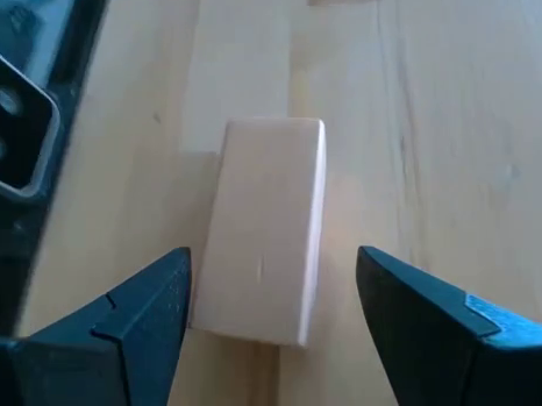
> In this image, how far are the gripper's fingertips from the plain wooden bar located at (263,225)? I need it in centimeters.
1.6 centimeters.
